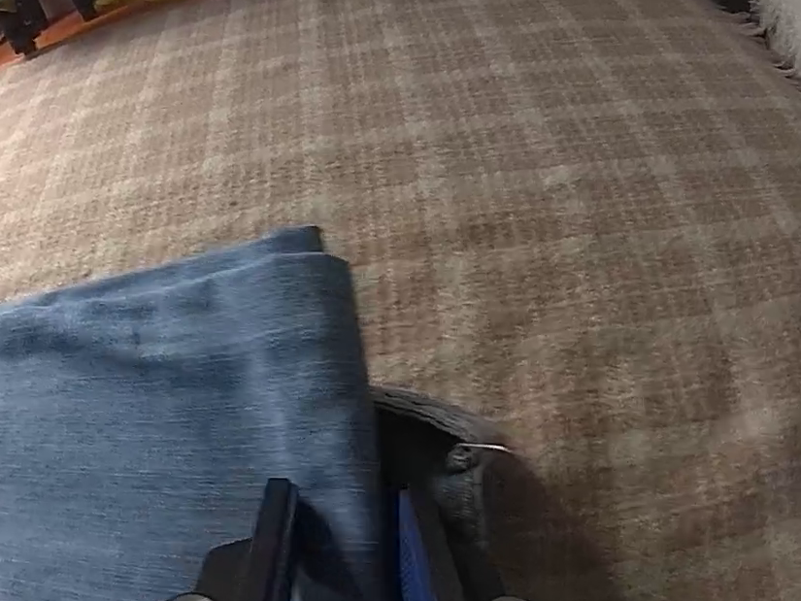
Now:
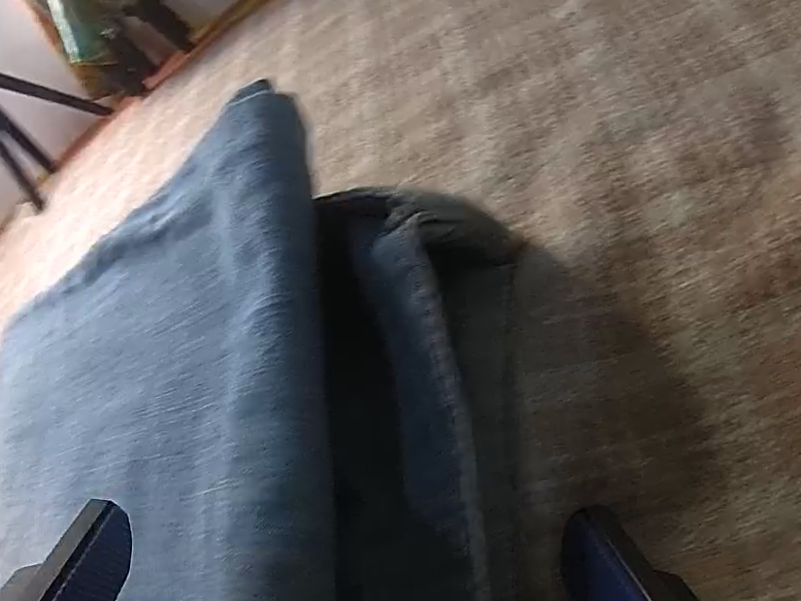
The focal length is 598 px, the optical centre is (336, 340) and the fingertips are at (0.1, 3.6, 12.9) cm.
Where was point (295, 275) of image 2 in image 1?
[373, 522]
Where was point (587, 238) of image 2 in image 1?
[564, 459]
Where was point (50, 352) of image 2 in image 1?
out of view
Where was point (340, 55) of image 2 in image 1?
[291, 116]
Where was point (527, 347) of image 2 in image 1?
[503, 555]
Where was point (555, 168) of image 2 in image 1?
[534, 367]
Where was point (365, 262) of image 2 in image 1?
[418, 494]
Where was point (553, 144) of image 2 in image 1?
[533, 337]
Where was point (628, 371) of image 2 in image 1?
[582, 589]
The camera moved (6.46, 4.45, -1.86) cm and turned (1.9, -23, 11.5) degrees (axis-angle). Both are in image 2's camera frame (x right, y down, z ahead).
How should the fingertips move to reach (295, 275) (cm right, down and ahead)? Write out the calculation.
Match in image 1: (373, 522)
Lens distortion: small
With the camera's turn undone = (373, 522) rotated by (-1.9, 23, -11.5) degrees = (681, 530)
Disparity in x = 681 − 295 = 386 px
Pixels from centre = 681 − 336 = 345 px
Depth = (focal length × move right − pixels from centre × move ahead) ÷ disparity = (598 × 6.46 − 345 × (-1.86)) ÷ 386 = (3863.08 − (-641.7)) ÷ 386 = 4504.78 ÷ 386 = 11.7 cm
Right of the camera = (x − centre x) × depth ÷ focal length = (295 − 336) × 11.7 ÷ 598 = -0.8 cm
Down from the camera = (y − centre y) × depth ÷ focal length = (275 − 340) × 11.7 ÷ 598 = -1.3 cm
From the fingertips = (right, down, depth) − fingertips = (-0.8, -1.3, 11.7) − (0.1, 3.6, 12.9) = (-0.9, -4.9, -1.2) cm
If I closed now, would that point be between the fingertips? no
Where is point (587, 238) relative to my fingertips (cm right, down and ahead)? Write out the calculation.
Match in image 1: (564, 459)
Lens distortion: large, but it has little effect on this depth
With the camera's turn undone = (564, 459) rotated by (-1.9, 23, -11.5) degrees = (944, 427)
Disparity in x = 944 − 587 = 357 px
Pixels from centre = 944 − 336 = 608 px
Depth = (focal length × move right − pixels from centre × move ahead) ÷ disparity = (598 × 6.46 − 608 × (-1.86)) ÷ 357 = (3863.08 − (-1130.88)) ÷ 357 = 4993.96 ÷ 357 = 14.0 cm
Right of the camera ≈ 6.4 cm
Down from the camera ≈ -2.6 cm
From the fingertips = (right, down, depth) − fingertips = (6.4, -2.6, 14.0) − (0.1, 3.6, 12.9) = (6.3, -6.2, 1.1) cm
If I closed now, would that point be between the fingertips? no
